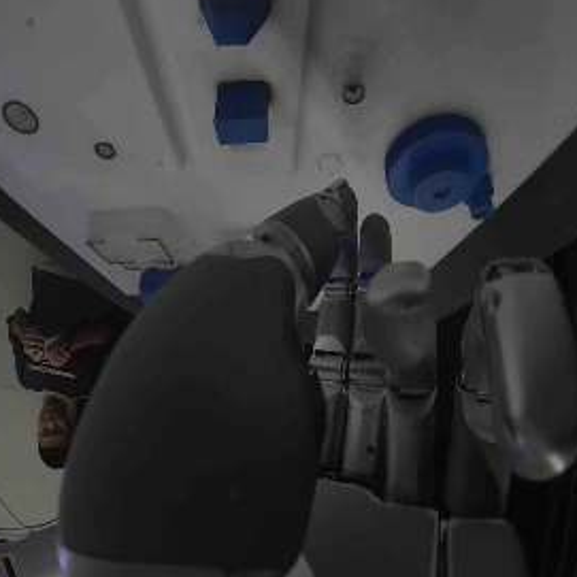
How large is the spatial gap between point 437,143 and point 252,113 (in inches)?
3.59

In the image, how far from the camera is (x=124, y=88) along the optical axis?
0.104 m

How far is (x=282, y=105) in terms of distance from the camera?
12.0cm

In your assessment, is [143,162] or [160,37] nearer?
[160,37]

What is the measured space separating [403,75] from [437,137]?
31mm

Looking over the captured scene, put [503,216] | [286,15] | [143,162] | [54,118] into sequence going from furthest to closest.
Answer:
[503,216]
[143,162]
[54,118]
[286,15]

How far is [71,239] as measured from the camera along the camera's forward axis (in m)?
0.232

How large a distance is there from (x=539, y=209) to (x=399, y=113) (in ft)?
0.511

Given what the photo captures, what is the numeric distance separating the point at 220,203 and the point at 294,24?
0.123 meters

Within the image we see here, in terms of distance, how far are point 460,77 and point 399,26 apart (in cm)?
3.8

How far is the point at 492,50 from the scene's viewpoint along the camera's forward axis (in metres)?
0.090

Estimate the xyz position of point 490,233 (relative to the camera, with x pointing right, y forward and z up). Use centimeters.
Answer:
(17.7, 21.5, 4.1)

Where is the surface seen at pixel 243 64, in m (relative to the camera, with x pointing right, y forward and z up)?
(-0.018, 0.102, 0.072)

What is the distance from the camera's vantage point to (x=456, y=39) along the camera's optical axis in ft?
0.298

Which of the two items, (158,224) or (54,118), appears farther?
(158,224)

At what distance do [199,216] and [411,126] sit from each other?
0.154 m

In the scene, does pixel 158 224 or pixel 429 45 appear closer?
pixel 429 45

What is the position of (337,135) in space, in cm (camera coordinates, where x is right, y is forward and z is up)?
(2.6, 14.5, 6.6)

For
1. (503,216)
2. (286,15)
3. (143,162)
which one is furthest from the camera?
(503,216)

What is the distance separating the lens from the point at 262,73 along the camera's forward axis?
105 mm

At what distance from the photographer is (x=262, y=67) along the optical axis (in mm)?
103

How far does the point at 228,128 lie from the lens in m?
0.108

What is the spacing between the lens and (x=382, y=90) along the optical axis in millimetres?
118
